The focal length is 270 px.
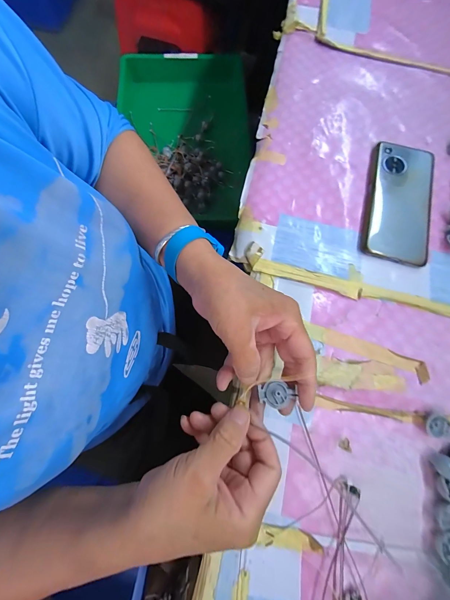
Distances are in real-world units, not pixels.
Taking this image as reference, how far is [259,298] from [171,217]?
12.9 centimetres

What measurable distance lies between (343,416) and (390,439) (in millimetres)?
51

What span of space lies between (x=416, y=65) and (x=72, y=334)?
60.2 cm

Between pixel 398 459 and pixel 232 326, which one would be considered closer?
pixel 232 326

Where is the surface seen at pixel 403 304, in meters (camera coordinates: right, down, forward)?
(0.206, 0.002, 0.335)

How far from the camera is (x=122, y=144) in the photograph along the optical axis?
0.947 ft

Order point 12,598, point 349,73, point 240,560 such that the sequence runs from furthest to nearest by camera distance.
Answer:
point 349,73, point 240,560, point 12,598

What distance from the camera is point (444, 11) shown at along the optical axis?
43.9 cm

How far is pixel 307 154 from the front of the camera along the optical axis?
37.0 cm

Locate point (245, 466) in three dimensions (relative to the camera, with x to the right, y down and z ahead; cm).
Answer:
(1.6, 13.6, 24.2)

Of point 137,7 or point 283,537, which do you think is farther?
point 137,7

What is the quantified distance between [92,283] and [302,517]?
301 mm

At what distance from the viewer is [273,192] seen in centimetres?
35.7

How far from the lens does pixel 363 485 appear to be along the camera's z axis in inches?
11.86

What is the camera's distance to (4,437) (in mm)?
188

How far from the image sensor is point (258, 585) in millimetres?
279

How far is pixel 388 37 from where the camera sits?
1.367ft

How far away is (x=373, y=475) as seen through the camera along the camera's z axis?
12.02 inches

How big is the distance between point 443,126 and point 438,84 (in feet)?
0.267

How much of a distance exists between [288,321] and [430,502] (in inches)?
9.47

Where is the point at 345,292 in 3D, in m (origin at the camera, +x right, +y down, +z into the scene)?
(0.139, -0.012, 0.332)

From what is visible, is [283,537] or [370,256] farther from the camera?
[370,256]

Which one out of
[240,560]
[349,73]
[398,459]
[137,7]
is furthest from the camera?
[137,7]
